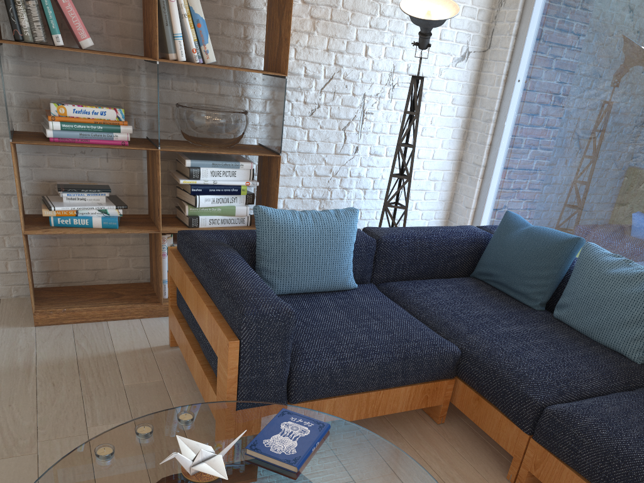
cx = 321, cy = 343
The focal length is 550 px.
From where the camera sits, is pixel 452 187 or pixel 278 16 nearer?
pixel 278 16

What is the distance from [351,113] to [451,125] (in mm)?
810

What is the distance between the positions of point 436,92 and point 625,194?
4.71 ft

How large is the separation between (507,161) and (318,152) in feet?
4.32

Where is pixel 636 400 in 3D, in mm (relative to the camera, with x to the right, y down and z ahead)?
(1159, 211, 2022)

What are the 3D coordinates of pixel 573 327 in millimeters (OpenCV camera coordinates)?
(1187, -74, 2583)

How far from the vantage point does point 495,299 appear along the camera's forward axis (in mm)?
2843

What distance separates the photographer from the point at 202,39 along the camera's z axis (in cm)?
268

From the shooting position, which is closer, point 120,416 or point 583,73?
point 120,416

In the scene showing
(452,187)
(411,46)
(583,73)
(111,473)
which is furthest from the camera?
(452,187)

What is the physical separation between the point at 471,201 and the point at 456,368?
2.05 meters

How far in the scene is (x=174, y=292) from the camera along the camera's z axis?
2730mm

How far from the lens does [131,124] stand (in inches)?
119

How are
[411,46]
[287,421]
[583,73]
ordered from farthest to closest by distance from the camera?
[411,46], [583,73], [287,421]

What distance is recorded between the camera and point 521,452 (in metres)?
2.11

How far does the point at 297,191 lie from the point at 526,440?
7.43 ft

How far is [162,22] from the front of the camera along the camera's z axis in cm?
262

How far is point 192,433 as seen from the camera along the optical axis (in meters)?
1.57

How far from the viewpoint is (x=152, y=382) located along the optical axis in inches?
100

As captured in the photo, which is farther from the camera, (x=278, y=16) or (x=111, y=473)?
(x=278, y=16)

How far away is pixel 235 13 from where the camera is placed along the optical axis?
2999 mm

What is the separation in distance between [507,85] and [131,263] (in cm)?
271

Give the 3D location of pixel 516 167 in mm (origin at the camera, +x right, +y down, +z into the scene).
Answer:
(1316, -1190, 3706)
